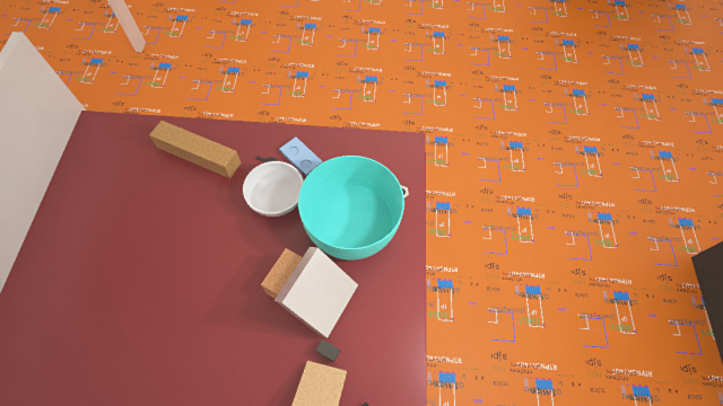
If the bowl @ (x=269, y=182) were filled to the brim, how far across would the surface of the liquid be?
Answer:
about 0.12 meters
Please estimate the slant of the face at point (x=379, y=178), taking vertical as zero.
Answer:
about 8 degrees
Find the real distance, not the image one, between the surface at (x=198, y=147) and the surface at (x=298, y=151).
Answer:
about 0.23 meters
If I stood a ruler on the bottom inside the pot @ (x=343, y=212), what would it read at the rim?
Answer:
about 0.10 meters
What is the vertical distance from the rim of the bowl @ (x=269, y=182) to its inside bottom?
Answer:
about 0.04 meters
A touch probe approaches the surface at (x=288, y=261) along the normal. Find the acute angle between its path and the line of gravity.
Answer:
about 0 degrees
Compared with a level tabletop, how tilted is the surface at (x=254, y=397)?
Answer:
about 0 degrees
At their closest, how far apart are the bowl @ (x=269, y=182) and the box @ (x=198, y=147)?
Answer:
about 0.05 meters
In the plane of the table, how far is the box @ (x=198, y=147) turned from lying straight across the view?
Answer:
about 24 degrees
